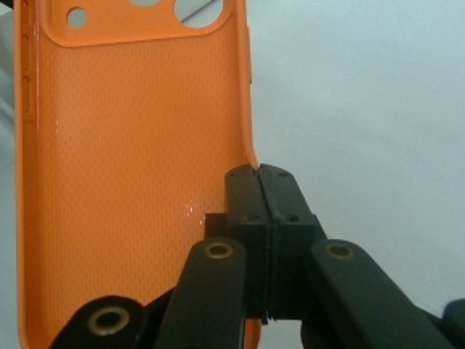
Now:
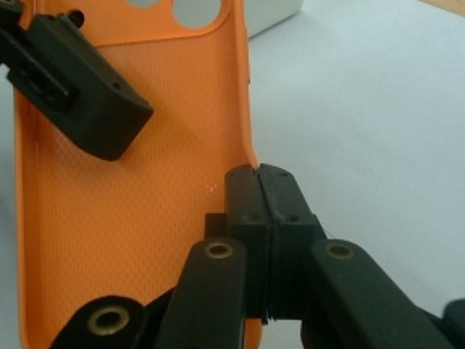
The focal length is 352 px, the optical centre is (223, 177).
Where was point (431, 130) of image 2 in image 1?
[364, 80]
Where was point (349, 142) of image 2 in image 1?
[284, 102]
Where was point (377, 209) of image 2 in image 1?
[308, 161]
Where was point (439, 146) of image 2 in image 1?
[371, 94]
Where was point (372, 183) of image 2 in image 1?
[304, 138]
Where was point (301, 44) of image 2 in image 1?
hidden
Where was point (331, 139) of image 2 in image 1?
[267, 102]
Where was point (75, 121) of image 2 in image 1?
moved
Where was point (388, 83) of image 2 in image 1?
[324, 40]
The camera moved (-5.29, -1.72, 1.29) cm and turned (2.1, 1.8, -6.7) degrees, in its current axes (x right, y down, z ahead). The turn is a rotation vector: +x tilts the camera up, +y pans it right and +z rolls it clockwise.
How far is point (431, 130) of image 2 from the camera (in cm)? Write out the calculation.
Same point in image 1: (364, 80)
Lens distortion: small
Without the rotation = (364, 80) rotated by (-2.1, -1.8, 6.7) degrees = (360, 111)
Parallax in x = 360 - 431 = -71 px
Pixels from centre = 360 - 223 = 137 px
Depth = (focal length × move right - pixels from centre × move ahead) / parallax = (352 × (-5.29) - 137 × 1.29) / (-71) = (-1862.08 - 176.73) / (-71) = -2038.81 / (-71) = 28.7 cm
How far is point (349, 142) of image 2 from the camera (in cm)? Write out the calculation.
Same point in image 1: (284, 102)
Lens distortion: small
Without the rotation = (284, 102) rotated by (-2.1, -1.8, 6.7) degrees = (280, 123)
Parallax in x = 280 - 349 = -69 px
Pixels from centre = 280 - 223 = 57 px
Depth = (focal length × move right - pixels from centre × move ahead) / parallax = (352 × (-5.29) - 57 × 1.29) / (-69) = (-1862.08 - 73.53) / (-69) = -1935.61 / (-69) = 28.1 cm
